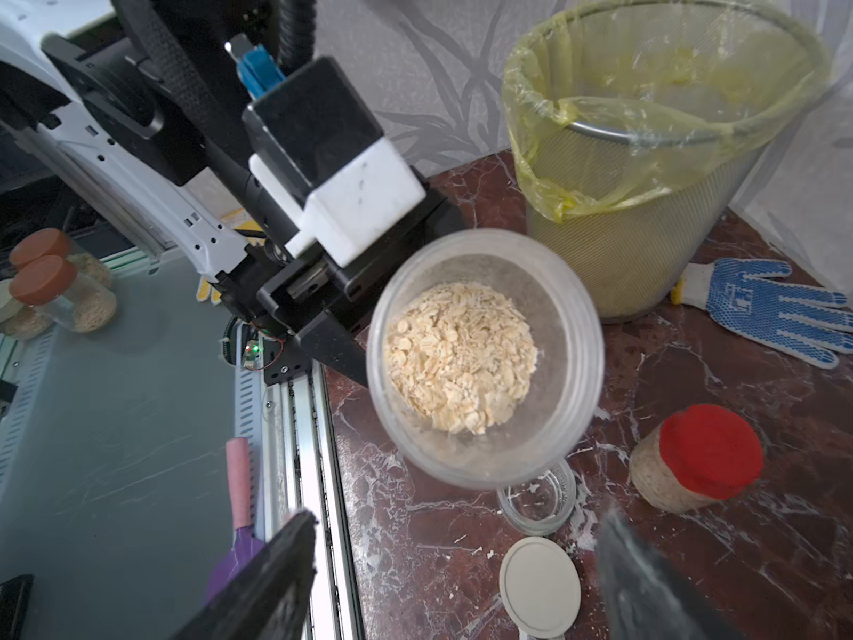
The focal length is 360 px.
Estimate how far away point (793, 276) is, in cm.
51.7
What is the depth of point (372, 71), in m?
0.66
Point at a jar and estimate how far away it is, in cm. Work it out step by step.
Position in the image: (50, 285)
Opposite edges: (51, 317), (79, 270)
Size in the image = √((79 - 51)² + (317 - 270)²) = 55 px
Real size ≈ 8.7 cm
Depth = focal length · real size / size in the image = 360 · 8.7 / 55 = 56.9 cm
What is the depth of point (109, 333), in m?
0.65
